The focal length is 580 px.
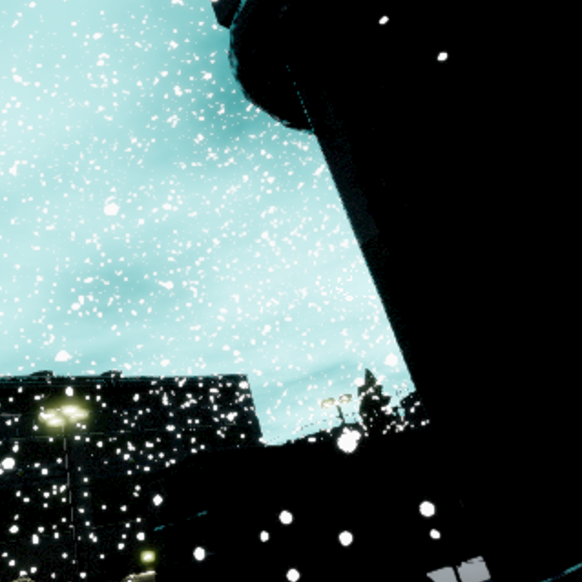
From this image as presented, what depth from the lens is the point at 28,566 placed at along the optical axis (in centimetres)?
3297

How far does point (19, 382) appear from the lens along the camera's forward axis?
35.6m

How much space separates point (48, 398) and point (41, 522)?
25.7ft

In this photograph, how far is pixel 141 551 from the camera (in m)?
38.2

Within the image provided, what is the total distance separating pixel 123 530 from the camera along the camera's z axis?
37965 millimetres

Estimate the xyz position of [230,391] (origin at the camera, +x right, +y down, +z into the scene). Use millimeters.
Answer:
(-5482, 8300, 48103)

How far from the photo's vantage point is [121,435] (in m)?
40.8

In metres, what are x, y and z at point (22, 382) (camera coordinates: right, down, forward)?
(-17.70, 6.15, 35.79)

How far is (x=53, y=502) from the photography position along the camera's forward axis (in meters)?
35.5

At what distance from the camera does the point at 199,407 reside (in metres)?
46.8

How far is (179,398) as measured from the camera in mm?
45721

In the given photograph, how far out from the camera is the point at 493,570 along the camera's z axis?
6838mm

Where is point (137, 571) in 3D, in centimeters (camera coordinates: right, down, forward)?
(-1029, 1822, 3762)
